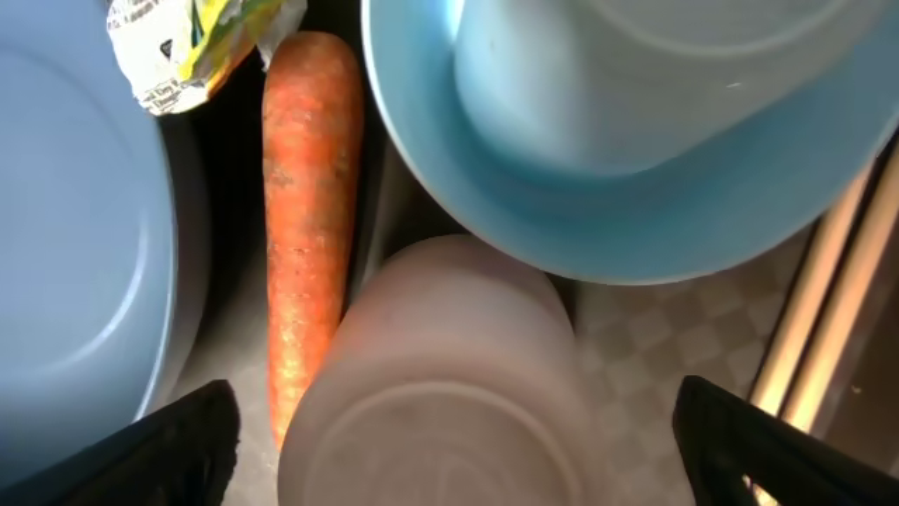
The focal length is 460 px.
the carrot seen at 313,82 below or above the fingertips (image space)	above
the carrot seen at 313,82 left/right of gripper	left
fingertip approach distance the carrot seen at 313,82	0.057 m
